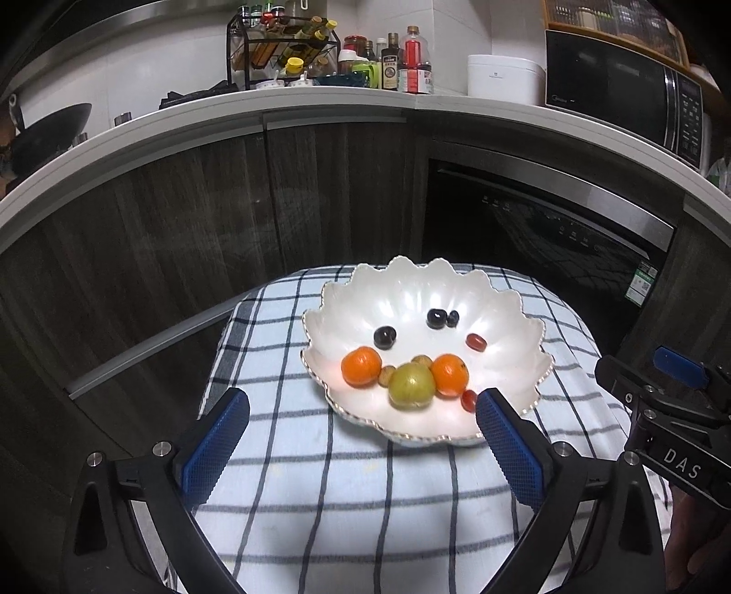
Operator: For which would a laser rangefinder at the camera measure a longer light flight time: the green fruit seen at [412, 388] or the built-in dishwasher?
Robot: the built-in dishwasher
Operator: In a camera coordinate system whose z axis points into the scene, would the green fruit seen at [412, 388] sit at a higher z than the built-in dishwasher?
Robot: no
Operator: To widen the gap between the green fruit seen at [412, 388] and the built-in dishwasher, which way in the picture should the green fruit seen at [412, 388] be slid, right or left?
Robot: left
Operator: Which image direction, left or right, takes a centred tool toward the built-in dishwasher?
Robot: right
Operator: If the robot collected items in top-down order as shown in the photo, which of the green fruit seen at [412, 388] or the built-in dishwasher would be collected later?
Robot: the green fruit
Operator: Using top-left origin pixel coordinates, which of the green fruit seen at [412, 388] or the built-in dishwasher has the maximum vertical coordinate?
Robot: the green fruit
